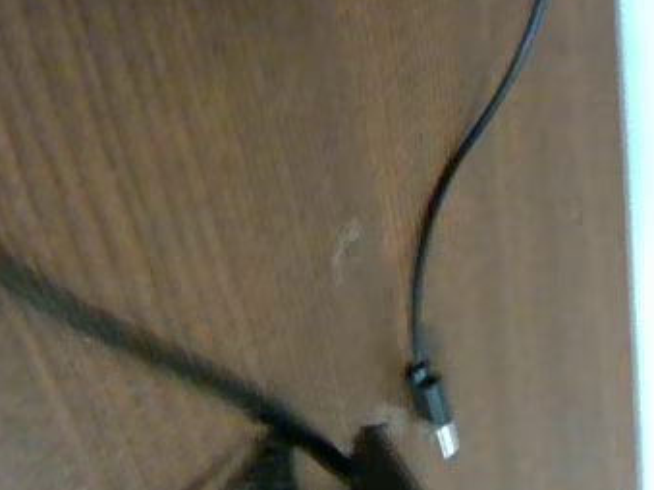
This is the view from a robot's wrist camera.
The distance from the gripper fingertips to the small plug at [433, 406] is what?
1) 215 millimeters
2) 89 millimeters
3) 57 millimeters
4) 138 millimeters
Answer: 4
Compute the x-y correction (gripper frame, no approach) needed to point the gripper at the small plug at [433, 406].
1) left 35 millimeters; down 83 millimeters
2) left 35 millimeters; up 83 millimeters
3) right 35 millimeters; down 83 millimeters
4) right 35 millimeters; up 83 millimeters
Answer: 3
